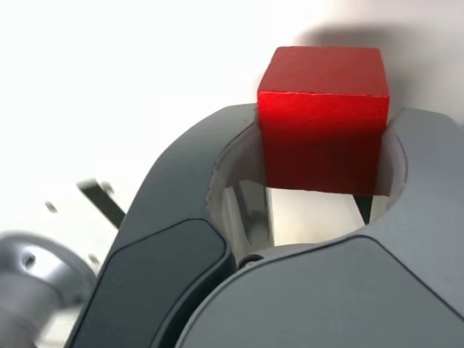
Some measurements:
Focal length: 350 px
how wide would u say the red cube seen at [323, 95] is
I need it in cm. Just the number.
3.8
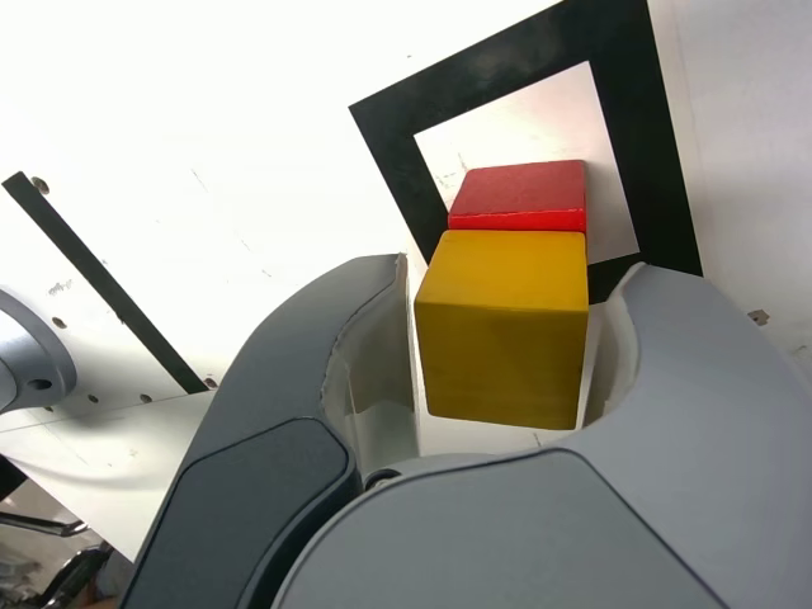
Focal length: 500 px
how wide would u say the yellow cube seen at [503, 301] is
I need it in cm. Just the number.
3.9
